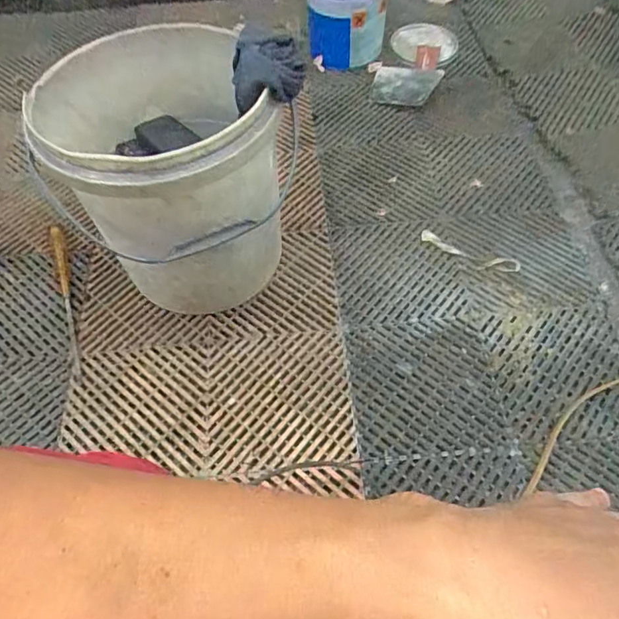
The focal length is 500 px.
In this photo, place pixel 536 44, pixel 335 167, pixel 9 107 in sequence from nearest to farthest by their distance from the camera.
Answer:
pixel 335 167
pixel 9 107
pixel 536 44

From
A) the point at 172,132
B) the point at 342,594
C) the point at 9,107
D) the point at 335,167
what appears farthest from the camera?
the point at 9,107

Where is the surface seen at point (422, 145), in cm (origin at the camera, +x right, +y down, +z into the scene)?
(21.0, -30.4, 92.2)

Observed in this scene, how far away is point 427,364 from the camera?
70.9 centimetres

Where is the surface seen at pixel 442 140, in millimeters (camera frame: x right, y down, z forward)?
(248, -314, 925)

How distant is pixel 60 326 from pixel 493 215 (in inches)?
28.53

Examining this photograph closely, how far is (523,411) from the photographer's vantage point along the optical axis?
0.667 meters

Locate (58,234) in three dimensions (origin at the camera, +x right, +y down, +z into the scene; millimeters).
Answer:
(-414, -124, 821)

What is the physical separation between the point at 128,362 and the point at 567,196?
78.2 cm

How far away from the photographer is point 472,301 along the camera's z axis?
0.755 metres

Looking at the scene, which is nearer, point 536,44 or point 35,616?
point 35,616

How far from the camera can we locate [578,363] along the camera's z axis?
701mm

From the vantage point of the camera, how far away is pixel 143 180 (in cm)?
50.0

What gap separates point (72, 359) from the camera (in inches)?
28.78

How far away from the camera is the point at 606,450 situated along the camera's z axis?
2.091 feet

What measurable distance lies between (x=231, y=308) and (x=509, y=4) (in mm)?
1007

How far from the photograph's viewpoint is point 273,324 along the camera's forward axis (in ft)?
2.459

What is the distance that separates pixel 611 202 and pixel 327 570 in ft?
2.884

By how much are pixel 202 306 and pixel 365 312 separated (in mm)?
245

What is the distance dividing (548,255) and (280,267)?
0.435 metres

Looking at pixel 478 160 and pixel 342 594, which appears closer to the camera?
pixel 342 594

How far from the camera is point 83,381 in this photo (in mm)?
713

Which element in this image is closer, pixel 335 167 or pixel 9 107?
pixel 335 167
